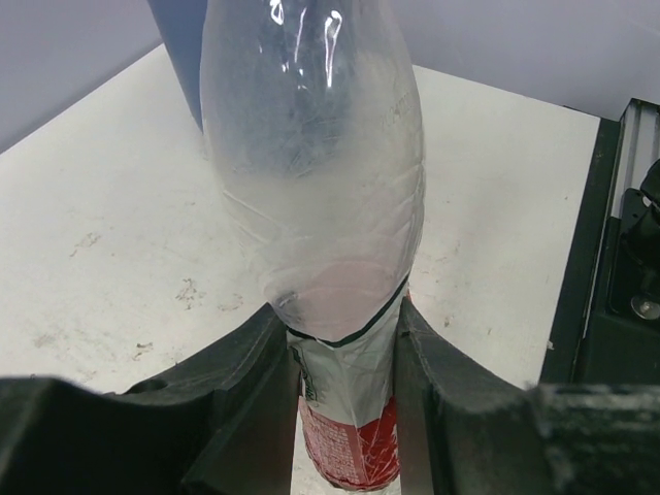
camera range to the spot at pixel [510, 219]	20.6 inches
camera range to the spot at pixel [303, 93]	3.5 inches
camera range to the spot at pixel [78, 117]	25.6 inches
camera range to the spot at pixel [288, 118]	3.6 inches
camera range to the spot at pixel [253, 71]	3.6 inches
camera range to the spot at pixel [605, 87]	25.6 inches
